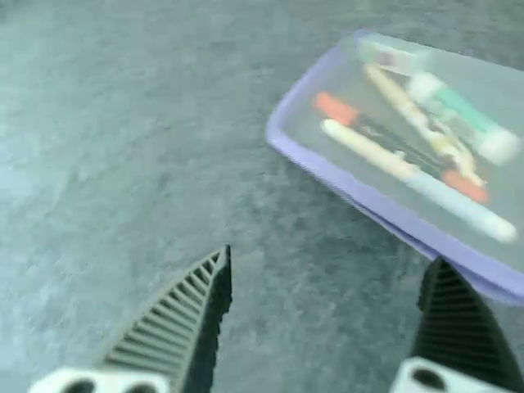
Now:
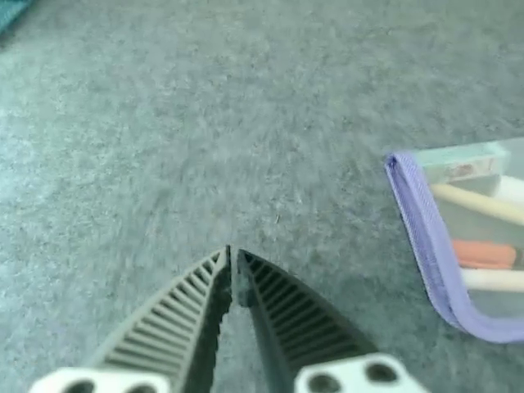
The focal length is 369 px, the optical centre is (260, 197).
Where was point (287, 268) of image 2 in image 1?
[275, 237]
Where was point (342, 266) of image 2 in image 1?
[321, 230]
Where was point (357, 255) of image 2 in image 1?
[334, 218]
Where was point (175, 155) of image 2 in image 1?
[168, 139]
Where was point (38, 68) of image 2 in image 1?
[22, 55]
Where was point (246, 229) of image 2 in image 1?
[238, 205]
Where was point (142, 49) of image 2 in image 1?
[117, 21]
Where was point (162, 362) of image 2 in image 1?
on the gripper
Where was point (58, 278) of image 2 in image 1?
[90, 262]
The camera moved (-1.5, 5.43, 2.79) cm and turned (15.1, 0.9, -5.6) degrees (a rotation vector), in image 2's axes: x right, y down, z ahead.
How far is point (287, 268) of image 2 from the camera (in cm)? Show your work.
In image 1: (275, 237)
Lens distortion: small
With the camera's turn undone = (275, 237) rotated by (-15.1, -0.9, 5.6) degrees = (261, 342)
Parallax in y = 342 - 268 = 74 px
Pixels from centre = 342 - 197 = 145 px
Depth = (focal length * move down - pixels from centre * move ahead) / parallax = (369 * 5.43 - 145 * 2.79) / 74 = (2003.67 - 404.55) / 74 = 1599.12 / 74 = 21.6 cm
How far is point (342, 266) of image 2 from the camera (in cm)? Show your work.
In image 1: (321, 230)
Lens distortion: small
With the camera's turn undone = (321, 230) rotated by (-15.1, -0.9, 5.6) degrees = (310, 339)
Parallax in y = 339 - 266 = 73 px
Pixels from centre = 339 - 197 = 142 px
Depth = (focal length * move down - pixels from centre * move ahead) / parallax = (369 * 5.43 - 142 * 2.79) / 73 = (2003.67 - 396.18) / 73 = 1607.49 / 73 = 22.0 cm
